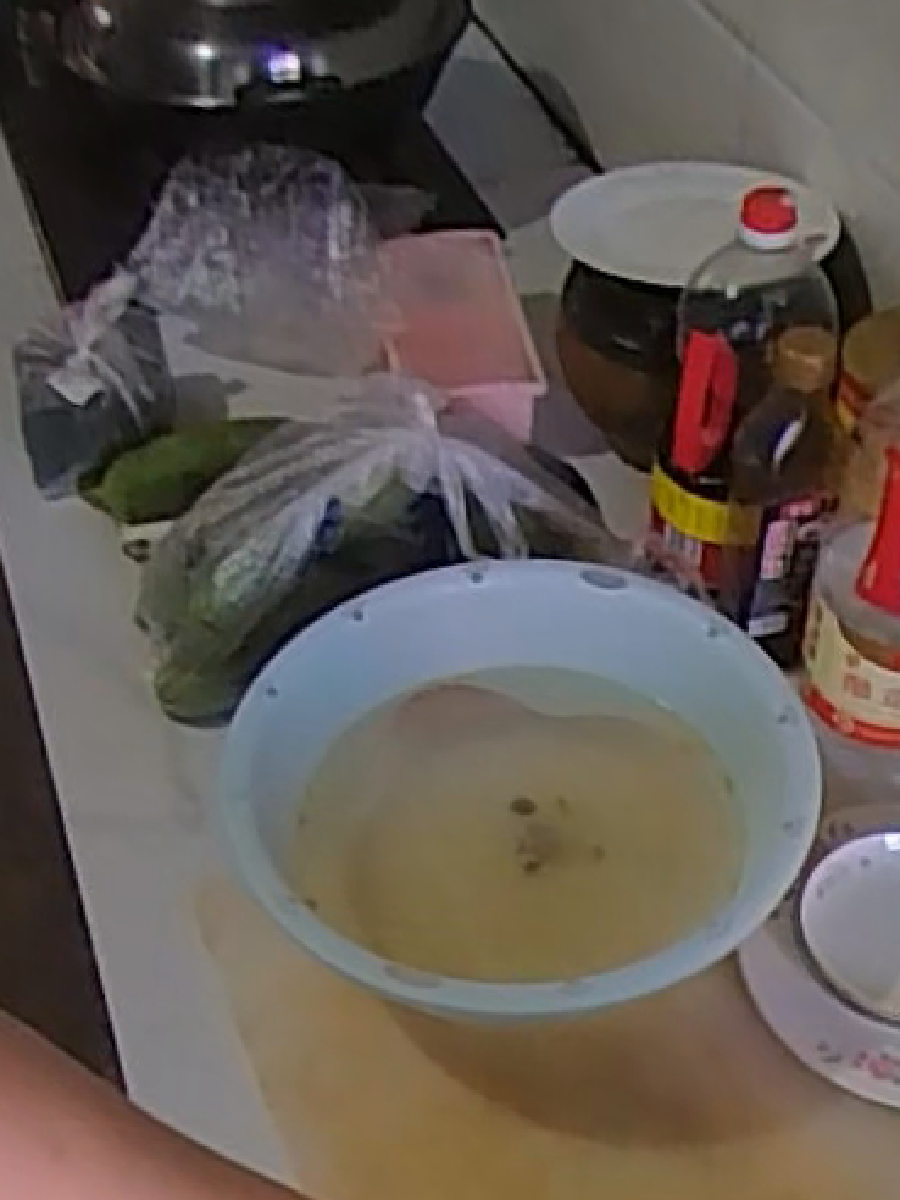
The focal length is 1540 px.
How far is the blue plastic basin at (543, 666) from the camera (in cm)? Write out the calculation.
Edges: (218, 790), (823, 790)
True span ≈ 34.1 cm
Apparent span = 823 − 218 = 605 px
Depth = focal length × true span / apparent span = 1540 × 34.1 / 605 = 86.8 cm
